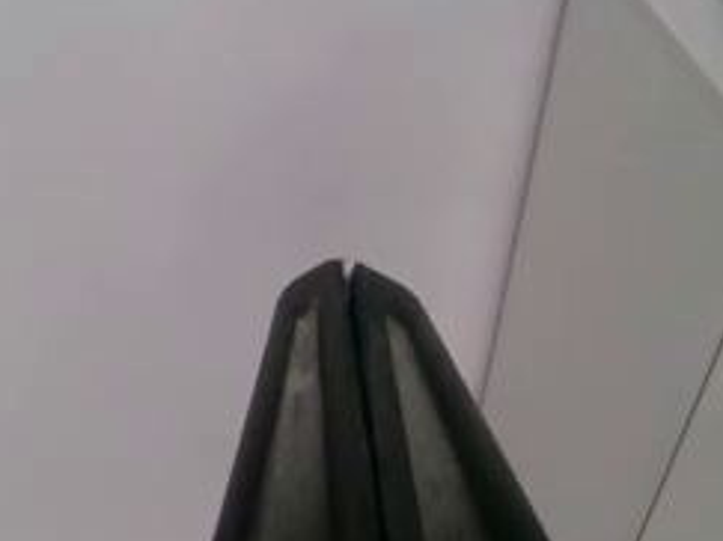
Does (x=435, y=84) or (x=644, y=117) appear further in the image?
(x=435, y=84)

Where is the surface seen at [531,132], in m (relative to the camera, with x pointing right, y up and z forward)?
(0.104, 0.086, 0.634)

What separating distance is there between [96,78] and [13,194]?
101 millimetres

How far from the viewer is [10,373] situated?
2.312 feet

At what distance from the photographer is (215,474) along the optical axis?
78.3cm

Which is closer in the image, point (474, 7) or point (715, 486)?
point (715, 486)

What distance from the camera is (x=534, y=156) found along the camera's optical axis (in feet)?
2.102

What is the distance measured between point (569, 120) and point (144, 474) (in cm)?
45.1

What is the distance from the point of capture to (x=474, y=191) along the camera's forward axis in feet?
2.152

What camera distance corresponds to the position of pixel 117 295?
674 mm

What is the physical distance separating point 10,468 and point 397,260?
0.365 metres

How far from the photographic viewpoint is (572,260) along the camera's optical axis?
56.1 cm

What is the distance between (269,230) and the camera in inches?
25.77

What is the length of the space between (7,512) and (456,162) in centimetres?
48.6

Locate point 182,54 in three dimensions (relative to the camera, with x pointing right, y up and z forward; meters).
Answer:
(-0.106, 0.126, 0.574)

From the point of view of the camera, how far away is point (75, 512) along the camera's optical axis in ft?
2.667

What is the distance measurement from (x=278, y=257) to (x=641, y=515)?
0.988 feet

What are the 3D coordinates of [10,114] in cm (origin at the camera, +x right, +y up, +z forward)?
(-21.3, 9.5, 58.0)

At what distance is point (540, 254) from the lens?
0.622 metres

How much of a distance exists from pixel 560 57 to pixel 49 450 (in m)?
0.486

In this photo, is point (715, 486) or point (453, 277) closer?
point (715, 486)
